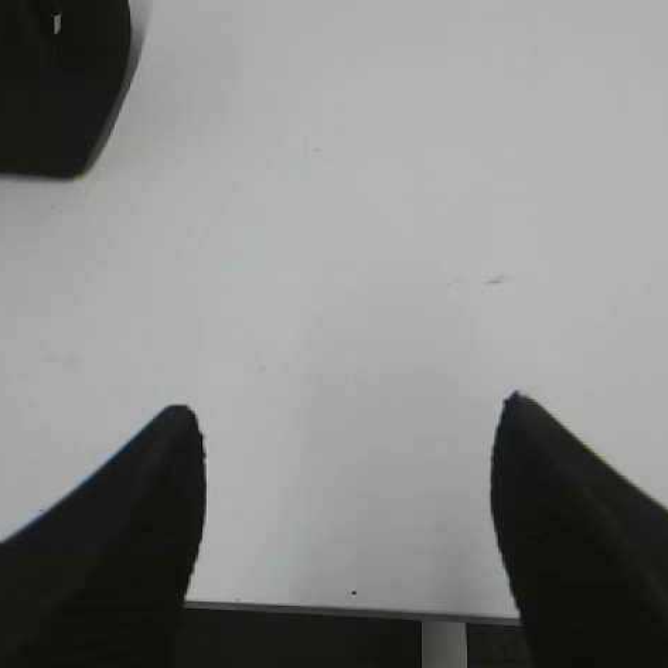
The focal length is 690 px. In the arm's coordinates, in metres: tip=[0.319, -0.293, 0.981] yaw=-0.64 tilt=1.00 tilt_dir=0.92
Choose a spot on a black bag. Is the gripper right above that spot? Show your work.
Black bag: pixel (12, 81)
Going straight down, the gripper lands at: (335, 639)
Gap right in the picture ≈ -0.175 m
Gap up in the picture ≈ 0.269 m
Picture right, in the arm's axes = (cos(yaw), sin(yaw)) = (cos(-0.64), sin(-0.64)) = (0.802, -0.597)
Picture up, in the arm's axes = (-sin(yaw), cos(yaw)) = (0.597, 0.802)
Move = gap right × picture right + gap up × picture up = -0.175 × (0.802, -0.597) + 0.269 × (0.597, 0.802) = (0.020, 0.320) m
Goal = tip + move = (0.319, -0.293) + (0.020, 0.320) = (0.339, 0.027) m
Distance to move = √(0.020² + 0.320²) = 0.321 m
Lined up (within 0.02 m)? 0.321 ≥ 0.02, so no
